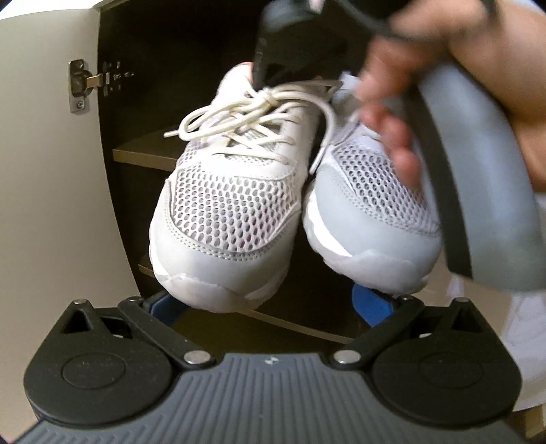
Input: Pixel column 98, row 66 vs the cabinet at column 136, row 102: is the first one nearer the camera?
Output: yes
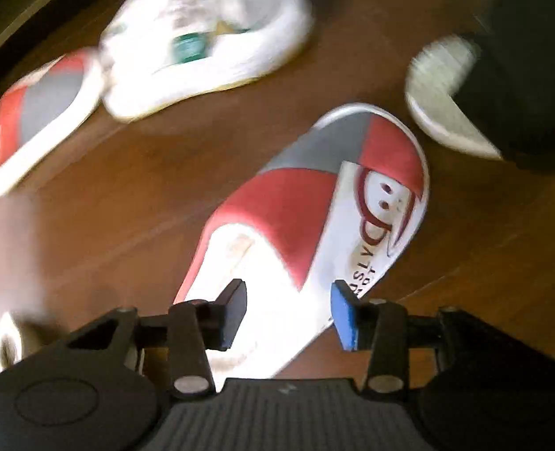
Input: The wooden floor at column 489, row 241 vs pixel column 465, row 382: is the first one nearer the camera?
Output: no
